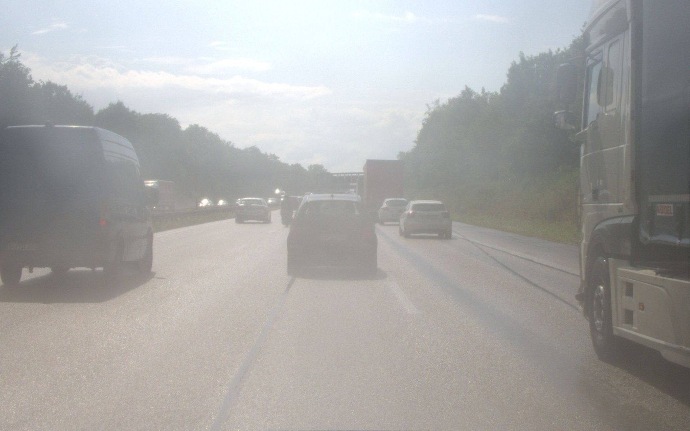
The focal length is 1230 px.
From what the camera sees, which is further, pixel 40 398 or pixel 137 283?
pixel 137 283

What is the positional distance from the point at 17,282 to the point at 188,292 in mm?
3143

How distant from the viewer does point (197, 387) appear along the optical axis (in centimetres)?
980

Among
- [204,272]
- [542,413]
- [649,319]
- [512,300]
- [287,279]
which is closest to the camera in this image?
[542,413]

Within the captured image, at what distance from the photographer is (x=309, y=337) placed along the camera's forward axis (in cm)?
1341

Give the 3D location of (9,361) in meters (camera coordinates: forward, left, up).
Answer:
(11.09, 3.00, -1.35)

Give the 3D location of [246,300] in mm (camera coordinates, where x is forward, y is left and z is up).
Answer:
(17741, 1384, -1272)

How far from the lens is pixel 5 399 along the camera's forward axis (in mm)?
9018

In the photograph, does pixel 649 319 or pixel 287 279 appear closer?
pixel 649 319

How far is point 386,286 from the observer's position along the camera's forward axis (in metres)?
20.1

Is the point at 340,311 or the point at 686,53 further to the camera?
the point at 340,311

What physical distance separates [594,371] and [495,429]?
288 cm

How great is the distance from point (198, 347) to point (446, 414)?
424 centimetres

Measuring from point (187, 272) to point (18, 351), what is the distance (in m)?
11.8

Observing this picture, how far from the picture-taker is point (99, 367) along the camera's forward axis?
35.2 ft

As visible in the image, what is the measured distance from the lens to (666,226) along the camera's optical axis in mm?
9589

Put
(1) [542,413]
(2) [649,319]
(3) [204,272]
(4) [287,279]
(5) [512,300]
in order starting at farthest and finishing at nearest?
1. (3) [204,272]
2. (4) [287,279]
3. (5) [512,300]
4. (2) [649,319]
5. (1) [542,413]

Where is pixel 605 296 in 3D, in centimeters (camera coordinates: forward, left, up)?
(1172, -249, -81)

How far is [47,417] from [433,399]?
282cm

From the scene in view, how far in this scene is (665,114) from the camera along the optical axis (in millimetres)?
9795

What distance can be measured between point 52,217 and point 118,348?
7248mm

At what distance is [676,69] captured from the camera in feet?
29.8

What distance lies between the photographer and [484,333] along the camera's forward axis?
44.1ft
